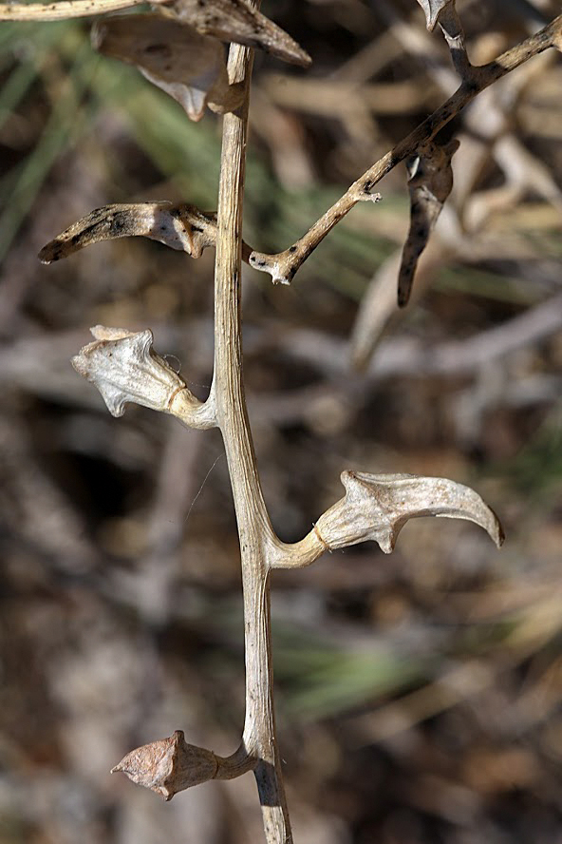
### From the camera, how far is the dried plant debris seen at <397, 508>?
13 centimetres

### Across, is the dried plant debris seen at <397, 508> bigger than 2 centimetres? True or false?
false

### What depth does the camera see the dried fruit segment seen at <424, 207> at?
14 centimetres

### How far is it from the dried fruit segment seen at <424, 207> over to the dried plant debris seen at <397, 508>?
3 centimetres

